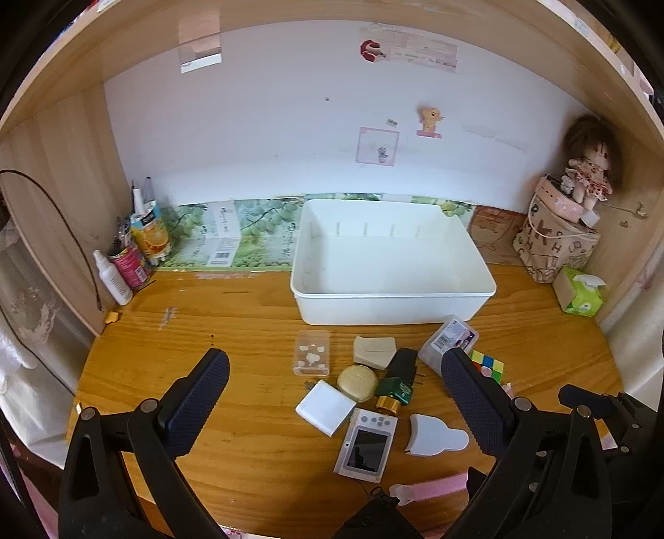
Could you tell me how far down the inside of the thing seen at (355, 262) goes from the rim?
Roughly 81 millimeters.
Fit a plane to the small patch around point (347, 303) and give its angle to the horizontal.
Roughly 85 degrees.
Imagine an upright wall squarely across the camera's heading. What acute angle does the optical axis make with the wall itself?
Roughly 45 degrees.
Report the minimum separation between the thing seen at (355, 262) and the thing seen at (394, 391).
Roughly 45 millimeters.
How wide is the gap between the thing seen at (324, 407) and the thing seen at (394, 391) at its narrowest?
Roughly 25 millimeters.
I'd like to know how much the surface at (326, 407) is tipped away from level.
Roughly 1 degree.
